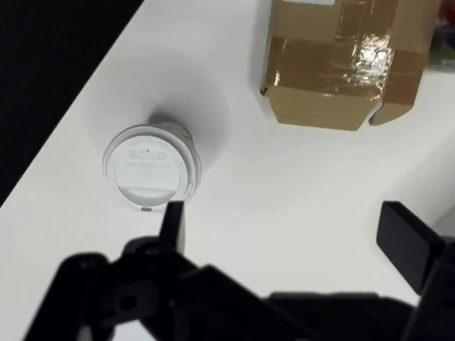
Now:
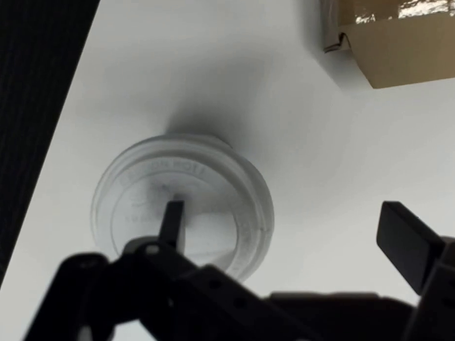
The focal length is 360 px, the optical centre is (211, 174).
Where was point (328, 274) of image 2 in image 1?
[232, 229]
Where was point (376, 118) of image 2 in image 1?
[282, 139]
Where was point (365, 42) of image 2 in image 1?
[277, 96]
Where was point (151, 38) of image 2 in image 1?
[155, 53]
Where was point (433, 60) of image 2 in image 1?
[312, 116]
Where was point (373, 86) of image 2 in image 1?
[279, 121]
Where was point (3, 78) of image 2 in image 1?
[4, 12]
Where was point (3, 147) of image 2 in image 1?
out of view
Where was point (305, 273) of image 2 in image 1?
[218, 225]
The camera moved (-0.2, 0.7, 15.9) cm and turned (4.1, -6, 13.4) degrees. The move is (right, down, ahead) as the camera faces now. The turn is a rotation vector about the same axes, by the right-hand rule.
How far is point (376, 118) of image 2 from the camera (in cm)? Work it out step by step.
Same point in image 1: (282, 139)
Lens distortion: small
Without the rotation = (282, 139) rotated by (-4.1, 6, -13.4) degrees = (314, 144)
Shift in x = 314 − 376 = -62 px
Pixels from centre = 314 − 211 = 103 px
Depth = (focal length × move right − pixels from centre × move ahead) / shift = (360 × (-0.2) − 103 × 15.9) / (-62) = (-72 − 1637.7) / (-62) = -1709.7 / (-62) = 27.6 cm
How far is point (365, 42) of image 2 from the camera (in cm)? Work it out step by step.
Same point in image 1: (277, 96)
Lens distortion: small
Without the rotation = (277, 96) rotated by (-4.1, 6, -13.4) degrees = (298, 103)
Shift in x = 298 − 365 = -67 px
Pixels from centre = 298 − 211 = 87 px
Depth = (focal length × move right − pixels from centre × move ahead) / shift = (360 × (-0.2) − 87 × 15.9) / (-67) = (-72 − 1383.3) / (-67) = -1455.3 / (-67) = 21.7 cm
